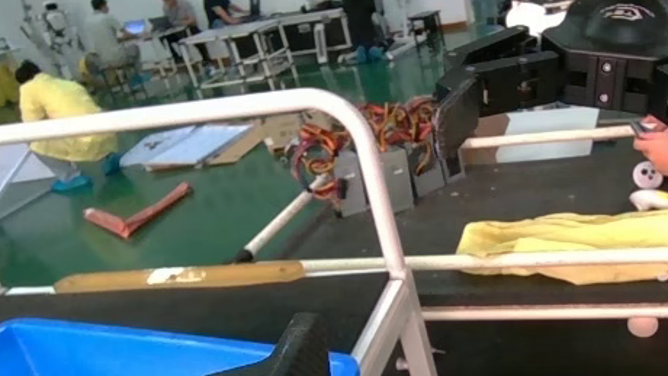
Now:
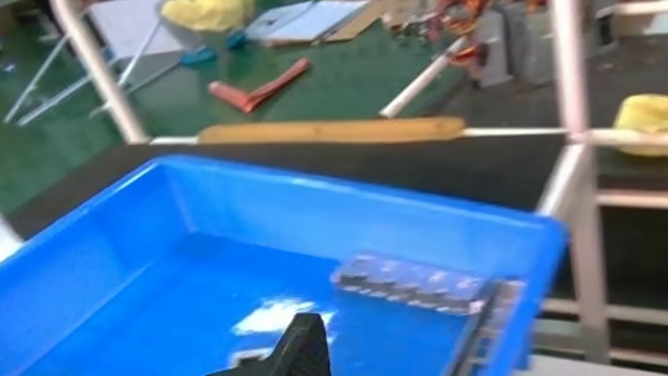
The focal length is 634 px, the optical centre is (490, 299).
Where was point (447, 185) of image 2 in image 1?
[284, 323]
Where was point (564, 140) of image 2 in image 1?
[388, 277]
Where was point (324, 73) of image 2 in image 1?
[207, 195]
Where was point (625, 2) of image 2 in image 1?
[470, 137]
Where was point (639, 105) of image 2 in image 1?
[477, 230]
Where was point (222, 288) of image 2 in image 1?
out of view
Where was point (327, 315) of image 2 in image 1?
out of view
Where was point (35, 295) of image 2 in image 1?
out of view
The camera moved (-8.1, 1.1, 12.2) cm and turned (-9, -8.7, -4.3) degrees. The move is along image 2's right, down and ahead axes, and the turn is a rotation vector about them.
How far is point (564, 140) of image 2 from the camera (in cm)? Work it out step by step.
Match in image 1: (388, 277)
Lens distortion: small
Corrected for the turn = (388, 277) rotated by (9, 8.7, 4.3) degrees = (490, 173)
Shift in x = 490 - 564 = -74 px
Pixels from centre = 490 - 490 = 0 px
Depth = (focal length × move right - pixels from centre × move ahead) / shift = (634 × (-8.1) - 0 × 12.2) / (-74) = (-5135.4 - 0) / (-74) = -5135.4 / (-74) = 69.4 cm
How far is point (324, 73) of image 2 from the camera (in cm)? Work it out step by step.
Match in image 1: (207, 195)
Lens distortion: small
Corrected for the turn = (207, 195) rotated by (9, 8.7, 4.3) degrees = (319, 80)
Shift in y = 80 - 73 = 7 px, too small to triangulate
Depth ≈ 414.3 cm
